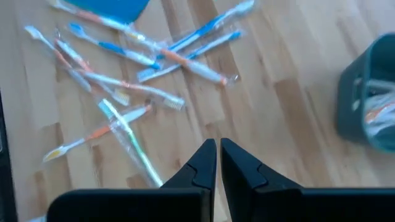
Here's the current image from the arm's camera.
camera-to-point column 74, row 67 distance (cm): 33.7
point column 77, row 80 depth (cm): 33.4
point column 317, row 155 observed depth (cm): 29.7
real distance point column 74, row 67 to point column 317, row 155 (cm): 41.6
